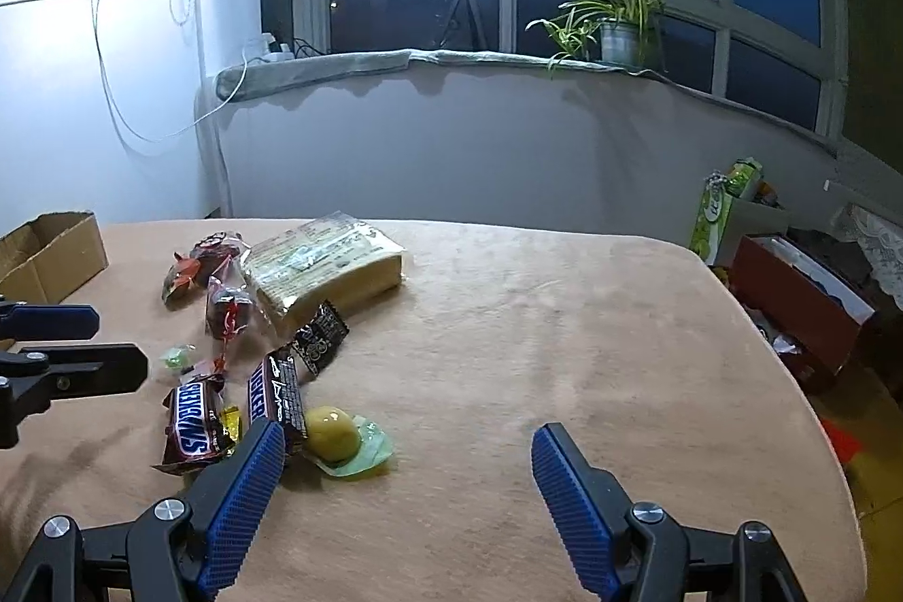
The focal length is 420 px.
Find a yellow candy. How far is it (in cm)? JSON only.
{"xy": [332, 429], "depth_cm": 18.6}
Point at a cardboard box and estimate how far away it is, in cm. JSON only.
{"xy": [45, 260], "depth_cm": 29.4}
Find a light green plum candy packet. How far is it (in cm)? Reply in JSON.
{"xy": [377, 447], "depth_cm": 19.3}
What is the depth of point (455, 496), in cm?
17.4
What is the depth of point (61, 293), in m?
0.32
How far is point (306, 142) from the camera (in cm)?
79.8
